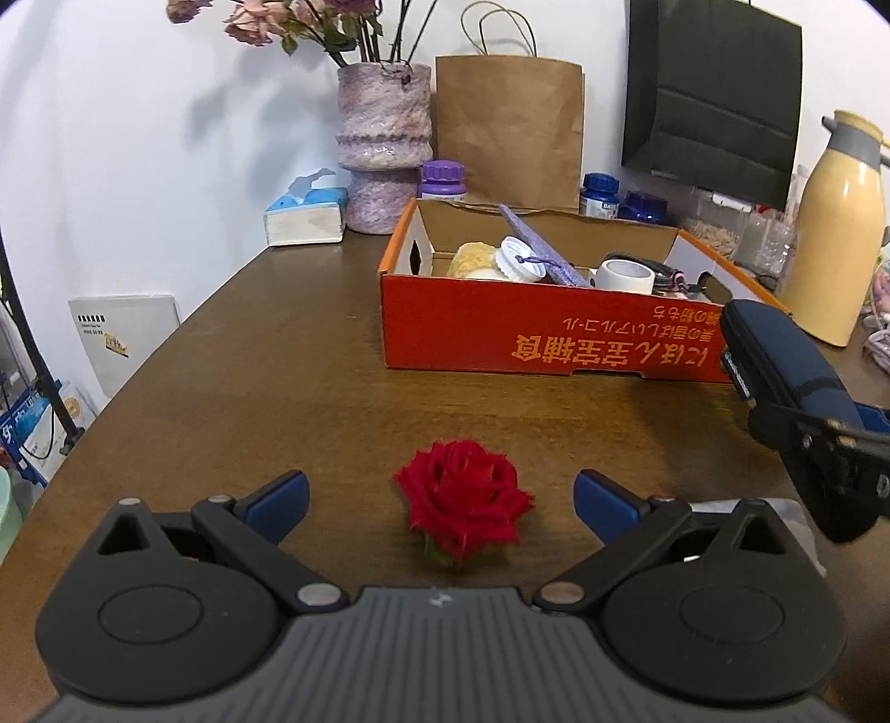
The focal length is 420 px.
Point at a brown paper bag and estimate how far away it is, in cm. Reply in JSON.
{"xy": [508, 114], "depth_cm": 46.8}
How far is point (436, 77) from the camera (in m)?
0.465
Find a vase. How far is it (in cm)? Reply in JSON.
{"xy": [384, 137], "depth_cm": 45.0}
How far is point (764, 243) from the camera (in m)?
0.577
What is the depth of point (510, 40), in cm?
45.6
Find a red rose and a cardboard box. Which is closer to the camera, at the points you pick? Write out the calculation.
Red rose: at (465, 498), depth ≈ 16.5 cm
Cardboard box: at (459, 325), depth ≈ 26.0 cm
Compare the depths: 16.5 < 26.0
Closer: red rose
